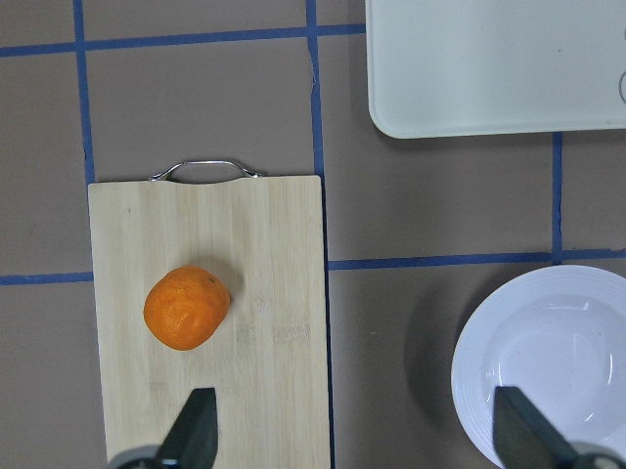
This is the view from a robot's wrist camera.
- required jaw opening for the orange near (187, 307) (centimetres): 7.2
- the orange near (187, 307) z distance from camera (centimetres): 41.9
